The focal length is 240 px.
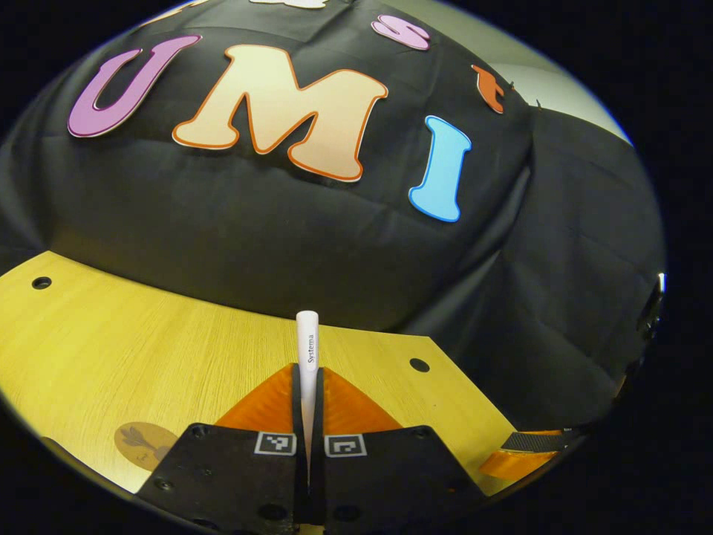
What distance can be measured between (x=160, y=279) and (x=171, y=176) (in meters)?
0.236

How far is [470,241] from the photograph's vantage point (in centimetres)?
63.6

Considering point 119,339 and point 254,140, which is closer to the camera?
point 119,339

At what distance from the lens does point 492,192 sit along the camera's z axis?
599 millimetres

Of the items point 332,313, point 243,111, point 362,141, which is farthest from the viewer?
point 332,313

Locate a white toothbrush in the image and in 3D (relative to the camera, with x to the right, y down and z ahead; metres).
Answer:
(307, 349), at (-0.028, 0.055, 0.129)

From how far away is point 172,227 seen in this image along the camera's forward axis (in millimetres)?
323

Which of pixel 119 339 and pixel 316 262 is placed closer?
pixel 119 339

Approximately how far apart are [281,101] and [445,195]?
1.386 feet

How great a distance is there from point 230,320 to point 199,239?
0.188 m

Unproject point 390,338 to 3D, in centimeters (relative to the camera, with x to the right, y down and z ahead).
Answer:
(9.6, 21.3, 60.9)

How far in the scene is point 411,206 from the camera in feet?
1.653

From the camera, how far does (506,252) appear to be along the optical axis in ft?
2.418

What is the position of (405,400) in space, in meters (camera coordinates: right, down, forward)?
(0.103, 0.276, 0.372)

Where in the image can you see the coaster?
(143, 441)

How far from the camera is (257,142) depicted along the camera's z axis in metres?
0.322

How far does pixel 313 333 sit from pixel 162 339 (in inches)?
12.24

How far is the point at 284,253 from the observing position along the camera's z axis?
17.28 inches

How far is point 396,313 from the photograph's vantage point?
640 millimetres
